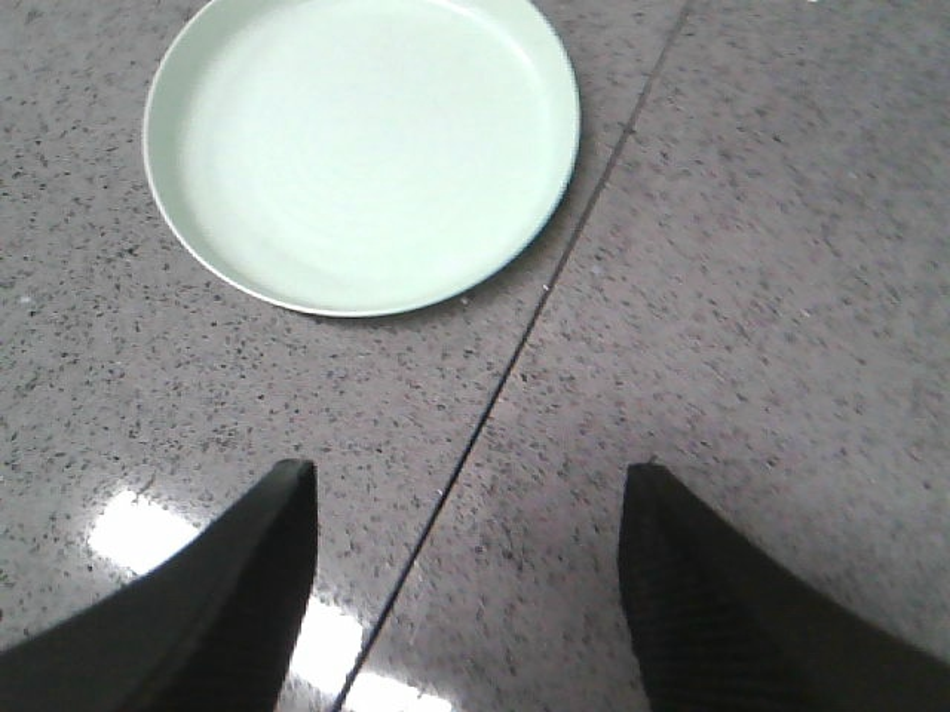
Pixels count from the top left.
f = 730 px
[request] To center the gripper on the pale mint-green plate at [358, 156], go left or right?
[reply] left
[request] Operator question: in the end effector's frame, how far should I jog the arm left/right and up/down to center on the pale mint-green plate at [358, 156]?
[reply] 4.9 centimetres left, 2.6 centimetres up
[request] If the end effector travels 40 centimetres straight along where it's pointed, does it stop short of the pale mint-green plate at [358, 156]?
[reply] no
